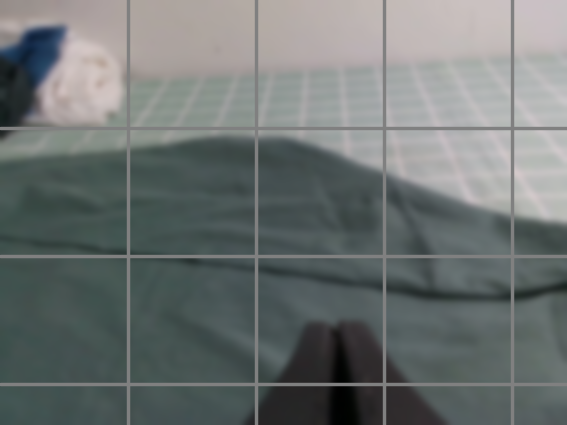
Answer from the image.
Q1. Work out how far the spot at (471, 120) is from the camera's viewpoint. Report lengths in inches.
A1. About 22.0 inches.

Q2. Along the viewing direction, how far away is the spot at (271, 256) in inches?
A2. About 15.4 inches.

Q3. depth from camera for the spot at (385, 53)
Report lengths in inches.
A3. About 29.0 inches.

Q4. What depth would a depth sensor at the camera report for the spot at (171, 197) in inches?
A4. About 18.7 inches.

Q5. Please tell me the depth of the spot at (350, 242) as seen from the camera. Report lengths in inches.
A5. About 15.6 inches.

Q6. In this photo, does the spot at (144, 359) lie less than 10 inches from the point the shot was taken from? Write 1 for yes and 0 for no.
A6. 0

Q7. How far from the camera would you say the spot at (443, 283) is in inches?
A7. About 13.5 inches.

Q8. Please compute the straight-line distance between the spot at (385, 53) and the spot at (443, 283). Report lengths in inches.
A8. About 18.7 inches.

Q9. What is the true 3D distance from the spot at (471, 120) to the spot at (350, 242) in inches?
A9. About 9.9 inches.

